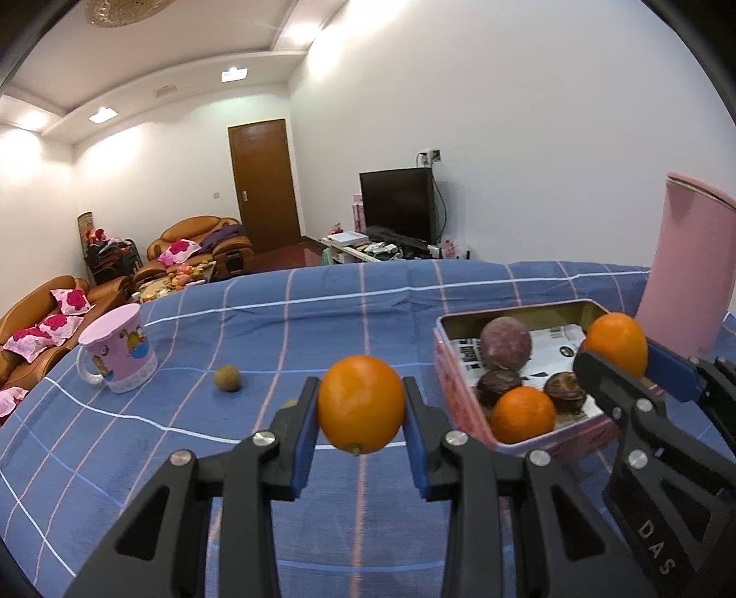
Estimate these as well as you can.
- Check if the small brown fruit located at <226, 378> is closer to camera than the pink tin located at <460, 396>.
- No.
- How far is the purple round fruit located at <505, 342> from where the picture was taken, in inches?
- 8.4 inches.
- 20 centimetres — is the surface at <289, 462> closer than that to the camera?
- Yes.
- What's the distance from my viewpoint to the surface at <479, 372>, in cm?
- 24.0 centimetres.
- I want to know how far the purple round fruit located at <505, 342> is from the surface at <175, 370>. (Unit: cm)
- 35.8 centimetres.
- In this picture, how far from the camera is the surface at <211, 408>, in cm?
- 23.0 centimetres.
